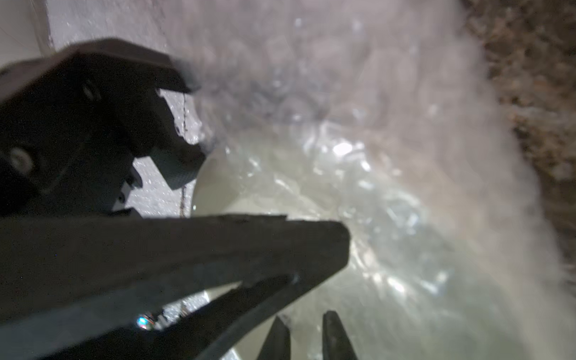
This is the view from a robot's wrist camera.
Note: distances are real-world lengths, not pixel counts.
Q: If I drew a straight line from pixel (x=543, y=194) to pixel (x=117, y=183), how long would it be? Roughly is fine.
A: 16 centimeters
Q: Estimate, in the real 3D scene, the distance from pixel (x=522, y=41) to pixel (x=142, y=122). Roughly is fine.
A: 14 centimeters
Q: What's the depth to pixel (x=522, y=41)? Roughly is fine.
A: 7 centimeters
